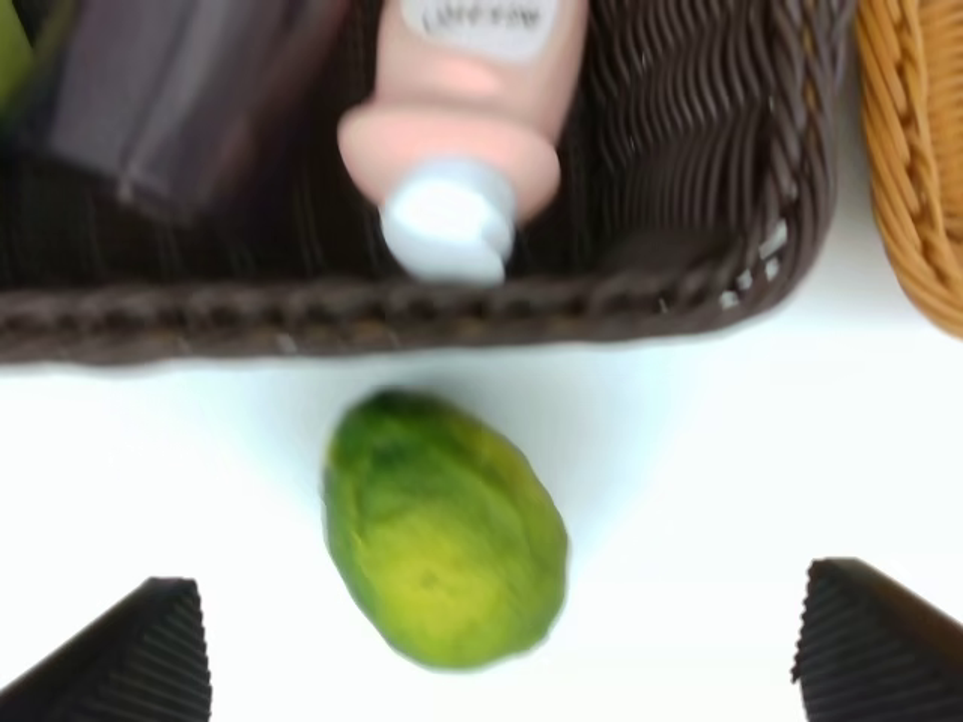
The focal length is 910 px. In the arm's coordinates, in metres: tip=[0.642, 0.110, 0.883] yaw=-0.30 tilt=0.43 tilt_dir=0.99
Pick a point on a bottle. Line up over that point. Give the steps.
Bottle: at (449, 146)
Where the gripper would land: (455, 497)
Offset right in the image ~ -0.003 m
Offset up in the image ~ 0.074 m
Image right, in the arm's axes = (cos(yaw), sin(yaw)) = (cos(-0.30), sin(-0.30)) = (0.955, -0.296)
Image up, in the arm's axes = (-sin(yaw), cos(yaw)) = (0.296, 0.955)
Move = offset right * image right + offset up * image up = -0.003 * (0.955, -0.296) + 0.074 * (0.296, 0.955) = (0.019, 0.072) m
New position = tip + move = (0.642, 0.110) + (0.019, 0.072) = (0.661, 0.182) m
Distance to move = sqrt(0.019**2 + 0.072**2) = 0.074 m
Lined up to begin with (within 0.02 m)? 0.074 >= 0.02, so no
